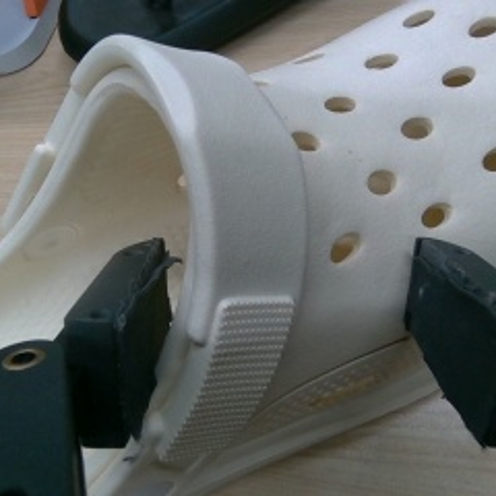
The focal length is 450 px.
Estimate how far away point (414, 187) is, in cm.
10.1
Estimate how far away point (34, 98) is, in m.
0.251
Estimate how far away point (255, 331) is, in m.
0.085
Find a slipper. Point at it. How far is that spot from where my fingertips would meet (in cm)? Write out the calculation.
Where the fingertips would meet: at (288, 273), depth: about 11.2 cm
Slipper: at (195, 25), depth: about 22.3 cm
Ahead = object depth - fingertip depth = 22.3 - 11.2 = 11.1 cm
Right of the fingertips: about -3.8 cm
Down from the fingertips: about -11.7 cm
Distance = sqrt(ahead^2 + right^2 + down^2) = sqrt(11.1^2 + (-3.8)^2 + (-11.7)^2) = 16.6 cm
